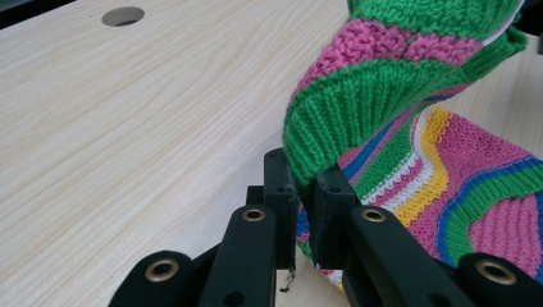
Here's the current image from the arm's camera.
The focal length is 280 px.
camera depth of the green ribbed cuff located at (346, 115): 3.5 in
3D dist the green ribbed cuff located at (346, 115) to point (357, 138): 0.4 in
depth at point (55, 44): 11.6 in
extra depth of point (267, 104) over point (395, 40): 6.3 in
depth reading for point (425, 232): 6.5 in
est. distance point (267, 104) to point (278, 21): 5.6 in
